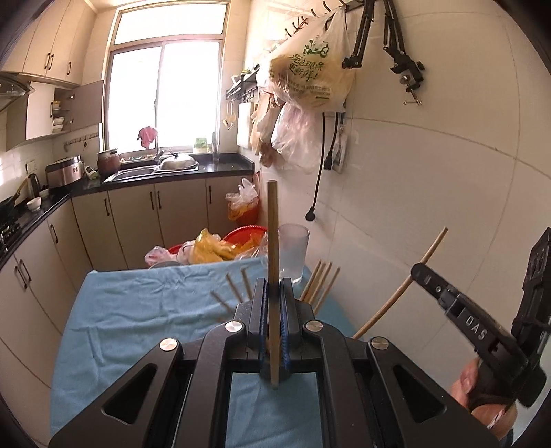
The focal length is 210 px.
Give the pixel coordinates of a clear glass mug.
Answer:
(292, 251)

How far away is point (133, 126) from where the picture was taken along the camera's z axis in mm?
1471

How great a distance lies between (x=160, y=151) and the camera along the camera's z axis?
1586 mm

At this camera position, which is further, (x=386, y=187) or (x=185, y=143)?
(x=185, y=143)

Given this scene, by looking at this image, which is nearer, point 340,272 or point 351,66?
point 351,66

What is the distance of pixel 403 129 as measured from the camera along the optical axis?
1.203 feet

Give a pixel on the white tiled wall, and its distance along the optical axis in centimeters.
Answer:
(430, 172), 32.7 centimeters

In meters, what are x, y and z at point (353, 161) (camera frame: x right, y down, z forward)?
(0.223, -0.192, 0.546)

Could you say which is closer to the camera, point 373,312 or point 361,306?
point 373,312

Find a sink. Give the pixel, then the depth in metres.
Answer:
(138, 173), 1.314 metres

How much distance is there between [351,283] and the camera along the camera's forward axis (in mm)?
611

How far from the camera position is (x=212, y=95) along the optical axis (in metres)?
1.61

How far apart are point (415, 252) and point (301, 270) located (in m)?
0.30

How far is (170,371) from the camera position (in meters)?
0.05

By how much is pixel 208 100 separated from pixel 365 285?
6.294ft

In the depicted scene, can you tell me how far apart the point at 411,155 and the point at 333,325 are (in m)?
0.42

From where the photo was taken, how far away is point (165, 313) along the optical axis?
420mm

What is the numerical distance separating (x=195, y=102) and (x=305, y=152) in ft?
5.00

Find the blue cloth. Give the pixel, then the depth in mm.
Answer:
(138,321), 381 mm

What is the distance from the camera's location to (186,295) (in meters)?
0.48

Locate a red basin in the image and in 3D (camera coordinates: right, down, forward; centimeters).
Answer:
(247, 230), at (-13.0, 0.5, 103.8)

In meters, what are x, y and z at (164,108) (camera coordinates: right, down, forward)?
(-0.992, -1.106, 1.509)

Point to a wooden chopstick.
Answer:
(272, 234)
